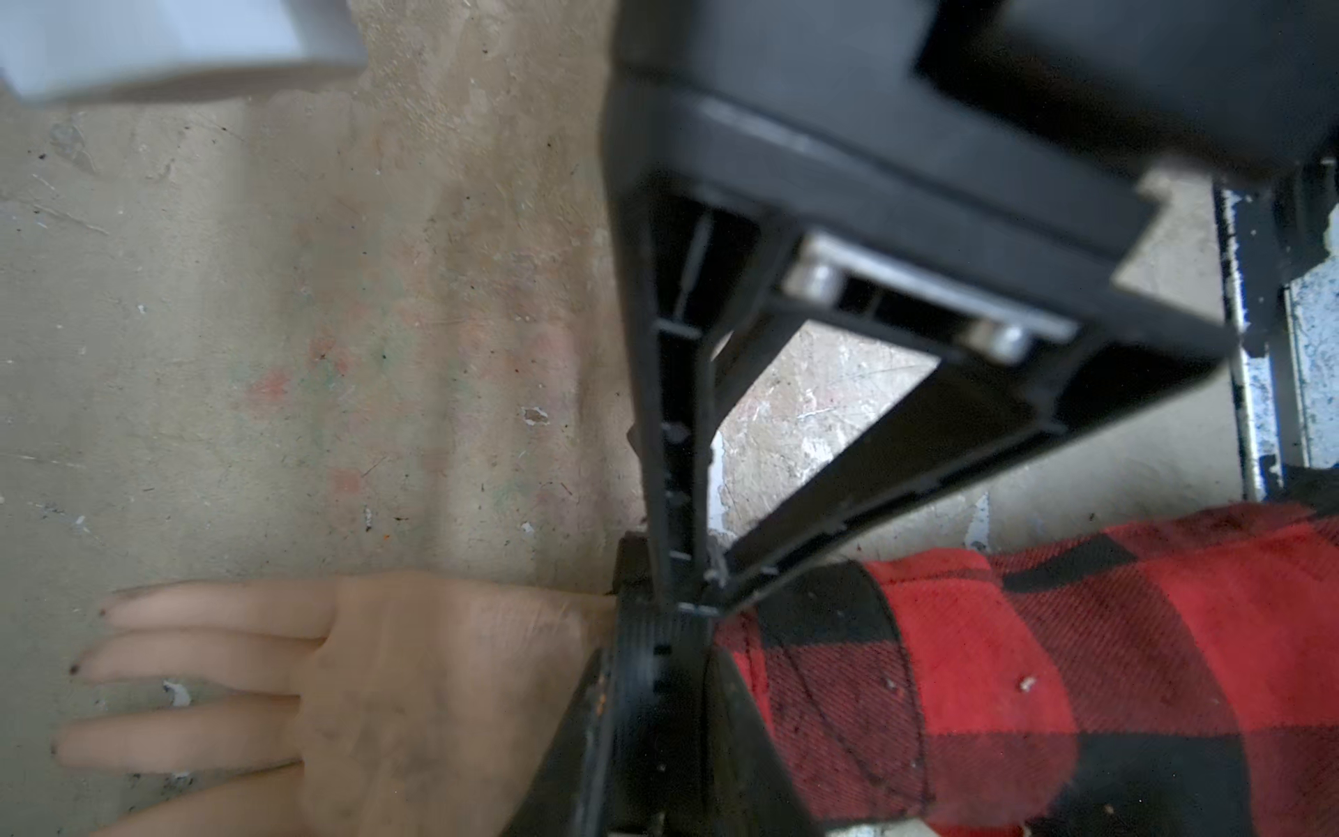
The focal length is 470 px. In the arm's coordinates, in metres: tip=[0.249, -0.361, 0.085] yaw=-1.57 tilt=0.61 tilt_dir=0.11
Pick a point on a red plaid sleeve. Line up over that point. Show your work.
Red plaid sleeve: pixel (1099, 684)
Going straight down, the gripper lands at: (665, 676)
Gap right in the picture ≈ 0.095 m
Gap up in the picture ≈ -0.005 m
Picture right, in the arm's axes = (cos(yaw), sin(yaw)) = (cos(-1.57), sin(-1.57)) = (0.001, -1.000)
Picture up, in the arm's axes = (-sin(yaw), cos(yaw)) = (1.000, 0.001)
Move = gap right × picture right + gap up × picture up = 0.095 × (0.001, -1.000) + (-0.005) × (1.000, 0.001) = (-0.005, -0.095) m
Goal = tip + move = (0.249, -0.361) + (-0.005, -0.095) = (0.244, -0.456) m
Length of the move = √((-0.005)² + (-0.095)²) = 0.095 m
Lined up before the move (within 0.02 m)? 0.095 ≥ 0.02, so no
